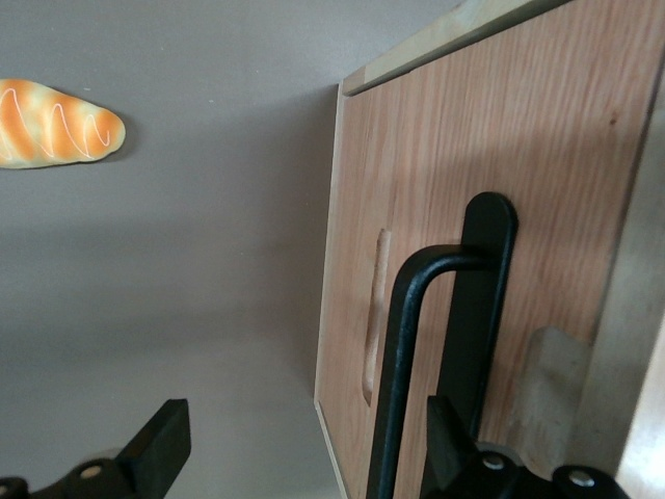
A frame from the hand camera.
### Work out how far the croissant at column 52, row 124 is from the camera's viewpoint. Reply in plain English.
The croissant at column 52, row 124 has a depth from the camera of 299 mm.

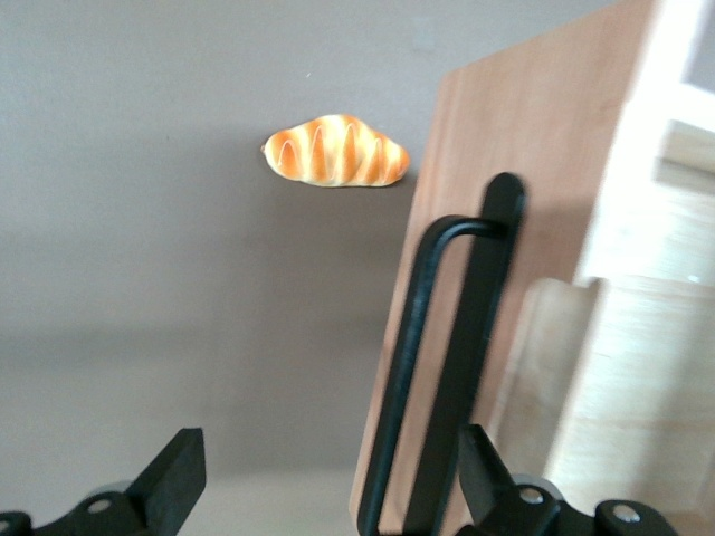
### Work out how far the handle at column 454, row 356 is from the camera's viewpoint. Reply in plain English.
The handle at column 454, row 356 has a depth from the camera of 194 mm.

